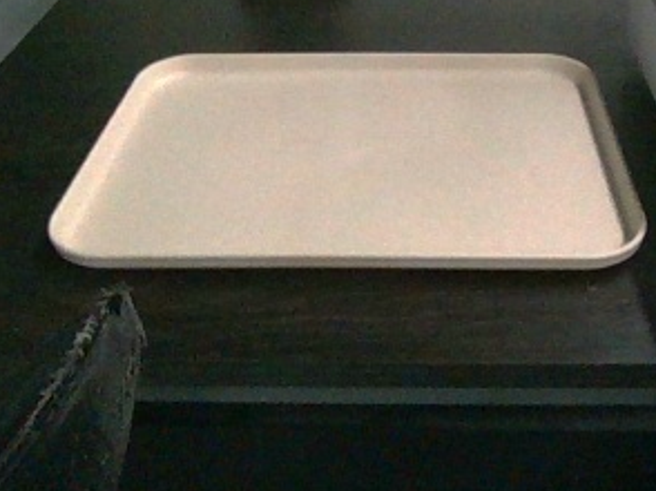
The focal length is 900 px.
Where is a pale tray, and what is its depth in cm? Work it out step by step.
Location: (230, 161)
Edges: (85, 160), (621, 160)
Apparent span = 621 - 85 = 536 px
Actual span ≈ 30.1 cm
Depth = focal length * actual span / apparent span = 900 * 30.1 / 536 = 50.5 cm
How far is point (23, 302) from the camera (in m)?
0.418
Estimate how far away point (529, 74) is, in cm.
60.5
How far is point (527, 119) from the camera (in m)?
0.556
